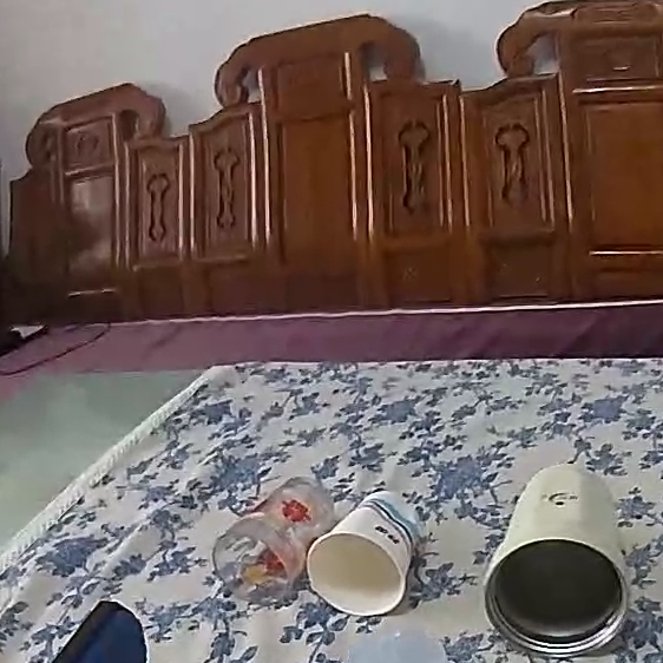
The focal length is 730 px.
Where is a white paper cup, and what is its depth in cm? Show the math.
Location: (361, 559)
Opposite edges: (326, 600), (417, 521)
Size in pixels = sqrt((417 - 326)**2 + (600 - 521)**2) = 121 px
Real size ~ 8.9 cm
Depth = focal length * real size / size in pixels = 730 * 8.9 / 121 = 53.7 cm
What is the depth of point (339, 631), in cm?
49.5
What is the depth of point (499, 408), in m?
0.796
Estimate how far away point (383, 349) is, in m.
1.353
